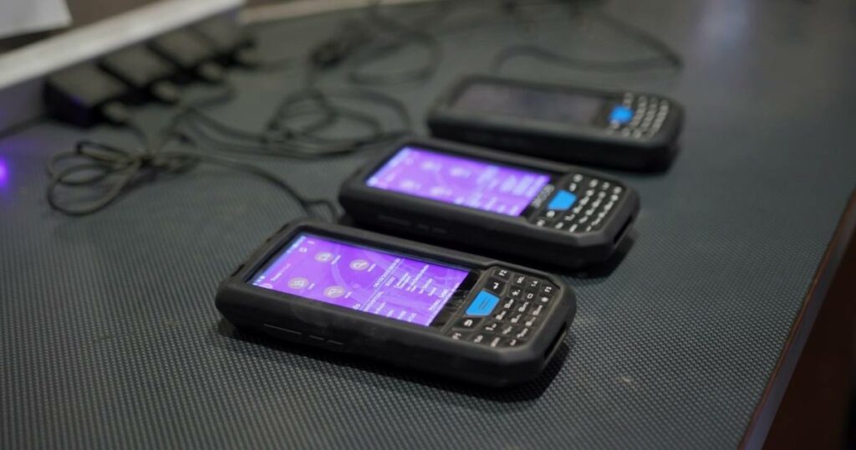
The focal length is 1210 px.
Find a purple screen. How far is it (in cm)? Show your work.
Location: (360, 279)
Edge pixels: (256, 273), (453, 291)
Apparent size = √((453 - 256)² + (291 - 273)²) = 198 px
Real size ≈ 9.6 cm
Distance = focal length × real size / apparent size = 1210 × 9.6 / 198 = 58.7 cm
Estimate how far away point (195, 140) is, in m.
0.782
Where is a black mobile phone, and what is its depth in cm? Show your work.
Location: (401, 304)
Edge pixels: (232, 275), (566, 329)
Apparent size = √((566 - 232)² + (329 - 275)²) = 338 px
Real size ≈ 15.9 cm
Distance = focal length × real size / apparent size = 1210 × 15.9 / 338 = 56.9 cm
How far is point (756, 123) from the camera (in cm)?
76.4
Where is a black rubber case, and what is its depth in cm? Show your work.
Location: (388, 329)
Edge pixels: (221, 285), (560, 342)
Apparent size = √((560 - 221)² + (342 - 285)²) = 344 px
Real size ≈ 15.8 cm
Distance = focal length × real size / apparent size = 1210 × 15.8 / 344 = 55.6 cm
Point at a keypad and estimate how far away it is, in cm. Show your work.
Location: (505, 309)
Edge pixels: (454, 339), (551, 283)
Apparent size = √((551 - 454)² + (339 - 283)²) = 112 px
Real size ≈ 5.2 cm
Distance = focal length × real size / apparent size = 1210 × 5.2 / 112 = 56.2 cm
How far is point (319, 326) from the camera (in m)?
0.561
